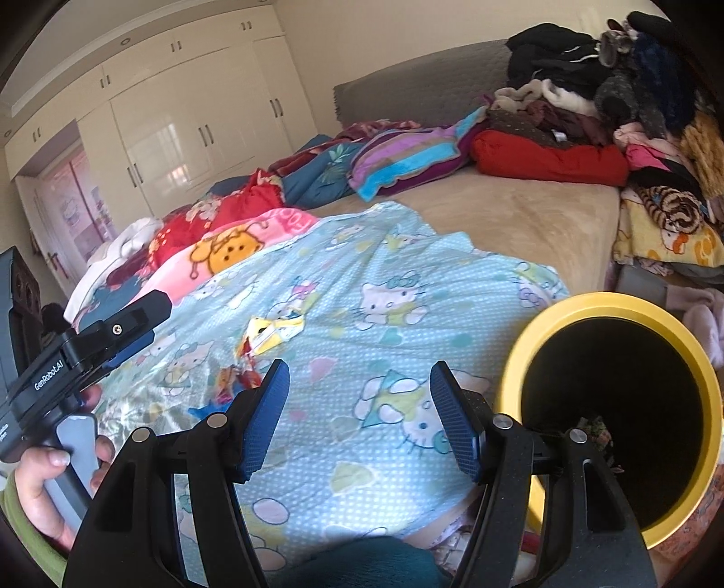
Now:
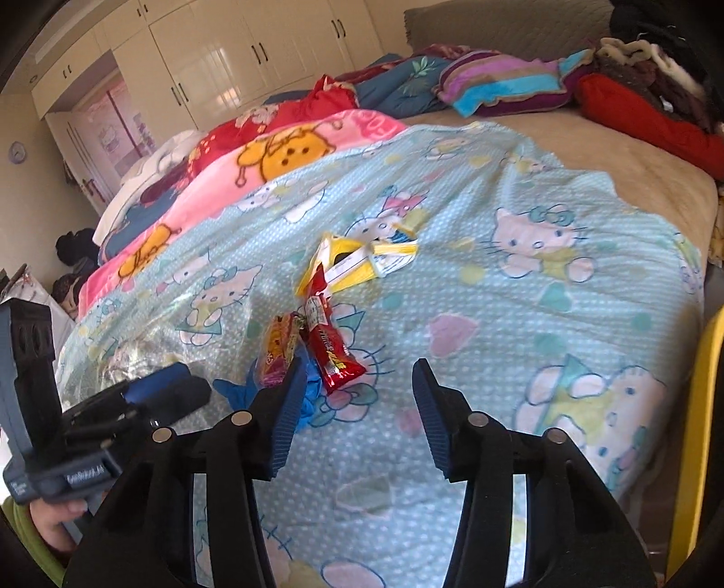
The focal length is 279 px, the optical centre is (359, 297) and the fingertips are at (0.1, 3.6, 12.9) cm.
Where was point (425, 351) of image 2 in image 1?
[307, 380]
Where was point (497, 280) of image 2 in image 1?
[353, 333]
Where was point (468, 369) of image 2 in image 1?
[328, 386]
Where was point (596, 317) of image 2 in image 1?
[419, 344]
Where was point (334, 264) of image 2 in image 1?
[257, 336]
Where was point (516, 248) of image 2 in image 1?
[374, 309]
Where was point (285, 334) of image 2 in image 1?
[227, 377]
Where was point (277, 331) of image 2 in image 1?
[222, 376]
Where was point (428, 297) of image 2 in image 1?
[310, 349]
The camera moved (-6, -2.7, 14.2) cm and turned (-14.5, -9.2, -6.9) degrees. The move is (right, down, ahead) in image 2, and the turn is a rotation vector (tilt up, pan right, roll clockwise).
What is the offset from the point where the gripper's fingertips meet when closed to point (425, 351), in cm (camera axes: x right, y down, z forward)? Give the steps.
In image 1: (307, 380)
Lens distortion: too large to triangulate
Depth by eye ≈ 17.9 cm
Right of the camera ≈ 4.3 cm
Down from the camera ≈ 3.6 cm
Offset = (right, down, depth) - fingertips = (4.3, 3.6, 17.9) - (0.1, 3.6, 12.9) = (4.2, 0.0, 5.0) cm
Between the fingers? no
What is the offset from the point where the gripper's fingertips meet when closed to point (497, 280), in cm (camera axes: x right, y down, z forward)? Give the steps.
In image 1: (353, 333)
Lens distortion: too large to triangulate
Depth by eye ≈ 19.4 cm
Right of the camera ≈ 10.6 cm
Down from the camera ≈ -1.3 cm
Offset = (right, down, depth) - fingertips = (10.6, -1.3, 19.4) - (0.1, 3.6, 12.9) = (10.5, -4.9, 6.5) cm
Between the fingers? no
